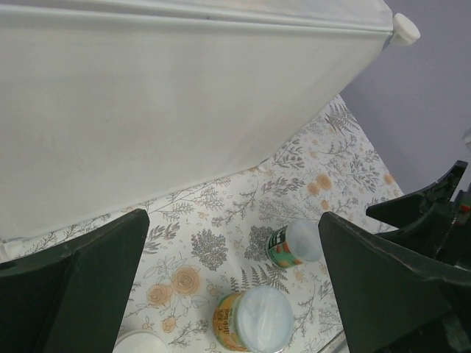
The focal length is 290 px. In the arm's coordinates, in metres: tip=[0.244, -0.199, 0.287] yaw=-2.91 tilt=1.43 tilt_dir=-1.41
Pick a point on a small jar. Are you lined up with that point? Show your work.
Small jar: pixel (252, 319)
Going straight down, the gripper lands at: (138, 294)
Offset right in the image ≈ 0.118 m
Offset up in the image ≈ -0.031 m
Image right, in the arm's axes = (cos(yaw), sin(yaw)) = (cos(-2.91), sin(-2.91)) = (-0.973, -0.230)
Image up, in the arm's axes = (-sin(yaw), cos(yaw)) = (0.230, -0.973)
Move = offset right × image right + offset up × image up = 0.118 × (-0.973, -0.230) + (-0.031) × (0.230, -0.973) = (-0.122, 0.003) m
Target = tip + move = (0.244, -0.199) + (-0.122, 0.003) = (0.122, -0.196) m
Length of the move = √((-0.122)² + 0.003²) = 0.122 m
Lined up (within 0.02 m)? 0.122 ≥ 0.02, so no
